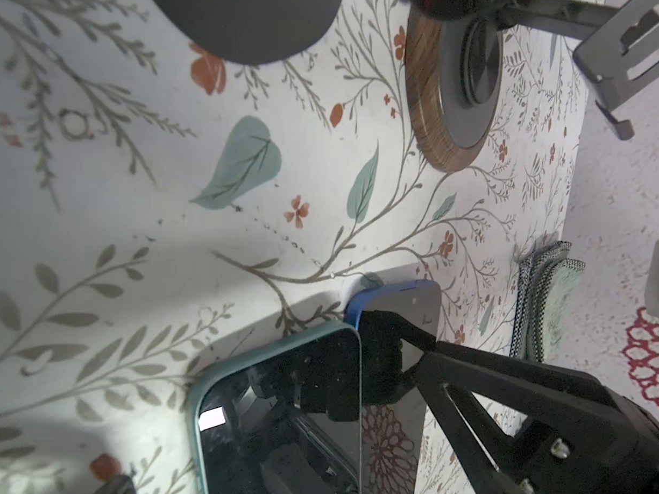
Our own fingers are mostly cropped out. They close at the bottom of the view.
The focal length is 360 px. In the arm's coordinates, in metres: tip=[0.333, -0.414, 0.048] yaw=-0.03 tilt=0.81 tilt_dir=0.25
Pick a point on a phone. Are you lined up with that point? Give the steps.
Phone: at (276, 402)
Going straight down, the gripper lands at: (254, 440)
Offset right in the image ~ 0.009 m
Offset up in the image ~ 0.008 m
Image right, in the arm's axes = (cos(yaw), sin(yaw)) = (cos(-0.03), sin(-0.03)) = (1.000, -0.030)
Image up, in the arm's axes = (-sin(yaw), cos(yaw)) = (0.030, 1.000)
Move = offset right * image right + offset up * image up = 0.009 * (1.000, -0.030) + 0.008 * (0.030, 1.000) = (0.009, 0.008) m
Target = tip + move = (0.333, -0.414) + (0.009, 0.008) = (0.342, -0.406) m
Distance to move = sqrt(0.009**2 + 0.008**2) = 0.012 m
Lined up (within 0.02 m)? 0.012 < 0.02, so yes
